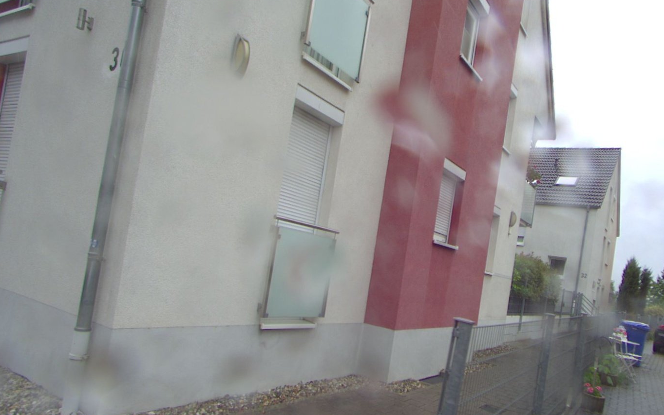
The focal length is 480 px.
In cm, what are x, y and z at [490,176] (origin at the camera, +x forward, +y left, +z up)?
(886, -300, 57)

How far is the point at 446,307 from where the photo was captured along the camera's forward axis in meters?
7.70

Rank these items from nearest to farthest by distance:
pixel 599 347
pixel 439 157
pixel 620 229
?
1. pixel 439 157
2. pixel 599 347
3. pixel 620 229

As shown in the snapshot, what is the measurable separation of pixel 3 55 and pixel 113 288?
3547 mm

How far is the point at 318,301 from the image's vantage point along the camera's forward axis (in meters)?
5.92

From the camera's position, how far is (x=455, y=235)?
25.9 ft

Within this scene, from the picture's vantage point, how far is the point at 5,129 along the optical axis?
6.08 meters

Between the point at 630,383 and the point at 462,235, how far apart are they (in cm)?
411

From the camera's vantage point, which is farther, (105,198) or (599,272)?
(599,272)

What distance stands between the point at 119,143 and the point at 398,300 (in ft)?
12.8

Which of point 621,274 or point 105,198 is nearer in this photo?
point 105,198

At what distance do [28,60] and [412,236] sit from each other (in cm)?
475

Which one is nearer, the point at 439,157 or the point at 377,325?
the point at 377,325

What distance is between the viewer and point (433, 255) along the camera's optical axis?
283 inches

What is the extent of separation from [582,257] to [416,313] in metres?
19.1

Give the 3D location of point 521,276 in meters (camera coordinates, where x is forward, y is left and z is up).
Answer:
(13.54, -5.61, -1.95)

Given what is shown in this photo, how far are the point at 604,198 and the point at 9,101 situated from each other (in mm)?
24190

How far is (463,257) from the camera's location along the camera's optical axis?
8101mm

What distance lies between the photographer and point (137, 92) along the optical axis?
4.20m

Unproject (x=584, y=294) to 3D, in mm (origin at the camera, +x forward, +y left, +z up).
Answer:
(22088, -12396, -4071)

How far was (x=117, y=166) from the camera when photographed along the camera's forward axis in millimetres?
4174

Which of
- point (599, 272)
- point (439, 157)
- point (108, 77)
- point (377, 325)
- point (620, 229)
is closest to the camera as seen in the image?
point (108, 77)

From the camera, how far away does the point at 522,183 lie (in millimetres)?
12255
